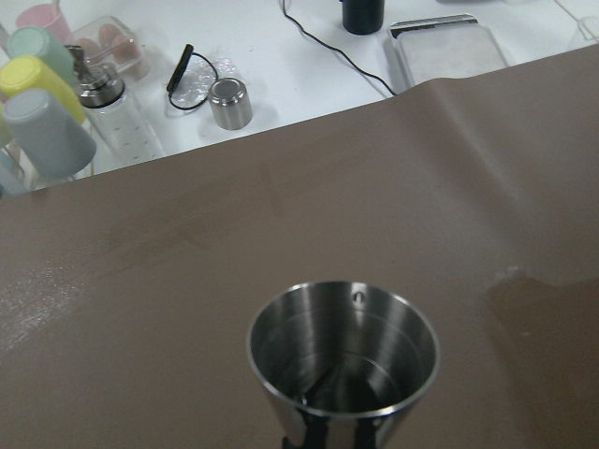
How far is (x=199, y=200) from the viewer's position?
448 millimetres

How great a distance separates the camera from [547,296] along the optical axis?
366 mm

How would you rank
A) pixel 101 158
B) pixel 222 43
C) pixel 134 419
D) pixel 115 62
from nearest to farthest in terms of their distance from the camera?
pixel 134 419 → pixel 101 158 → pixel 115 62 → pixel 222 43

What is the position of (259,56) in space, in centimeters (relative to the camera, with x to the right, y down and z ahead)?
(-6.7, -28.4, 72.5)

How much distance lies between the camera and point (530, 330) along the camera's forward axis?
0.35m

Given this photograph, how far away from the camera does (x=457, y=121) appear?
1.554 feet

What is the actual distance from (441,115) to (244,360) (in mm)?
330

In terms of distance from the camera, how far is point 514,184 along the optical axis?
0.43 metres

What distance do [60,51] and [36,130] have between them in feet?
0.47

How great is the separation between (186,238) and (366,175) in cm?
19.2

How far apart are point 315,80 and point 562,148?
0.37m

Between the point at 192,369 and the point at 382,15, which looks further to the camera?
the point at 382,15

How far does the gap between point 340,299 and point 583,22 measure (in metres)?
0.65

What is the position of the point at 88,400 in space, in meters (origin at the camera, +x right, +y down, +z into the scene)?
(-0.171, 0.141, 0.351)

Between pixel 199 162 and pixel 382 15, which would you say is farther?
pixel 382 15

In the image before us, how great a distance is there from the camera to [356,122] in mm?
488

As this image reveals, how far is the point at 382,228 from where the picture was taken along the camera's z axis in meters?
0.41

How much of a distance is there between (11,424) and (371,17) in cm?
71.1

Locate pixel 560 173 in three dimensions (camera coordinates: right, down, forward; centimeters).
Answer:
(25.8, -5.3, 43.1)

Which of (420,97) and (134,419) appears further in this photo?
(420,97)

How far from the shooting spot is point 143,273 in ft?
1.34

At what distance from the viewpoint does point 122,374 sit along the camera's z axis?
0.36 meters

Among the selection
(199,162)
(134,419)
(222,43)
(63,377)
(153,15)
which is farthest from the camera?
(153,15)
